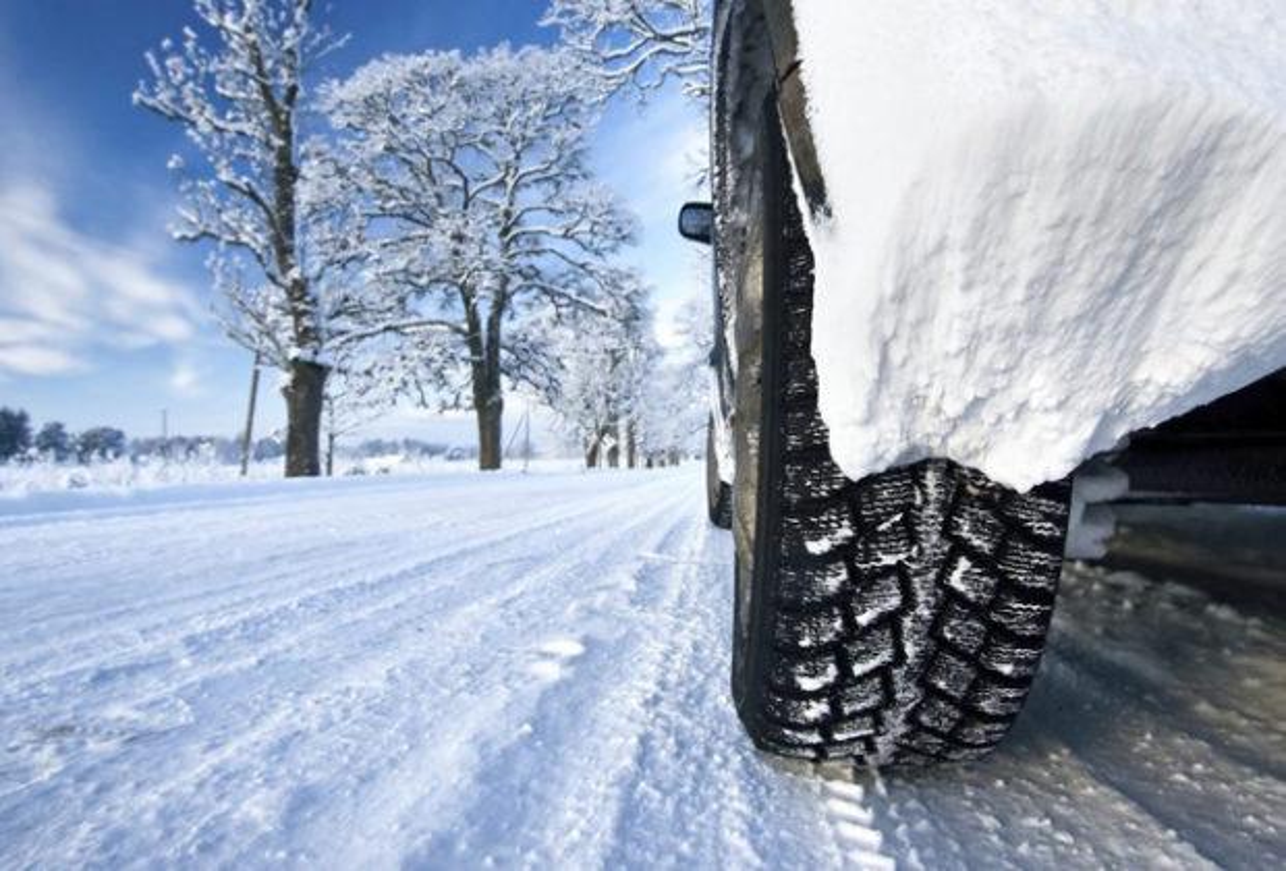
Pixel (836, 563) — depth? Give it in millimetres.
Roughly 594 millimetres from the viewpoint.
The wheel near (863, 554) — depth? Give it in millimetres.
Roughly 593 millimetres from the viewpoint.
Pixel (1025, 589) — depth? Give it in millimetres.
Roughly 591 millimetres from the viewpoint.
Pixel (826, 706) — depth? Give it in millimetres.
Roughly 624 millimetres from the viewpoint.
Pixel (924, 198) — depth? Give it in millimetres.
Roughly 435 millimetres from the viewpoint.
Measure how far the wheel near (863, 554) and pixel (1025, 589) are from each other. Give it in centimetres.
My estimate is 12 centimetres.
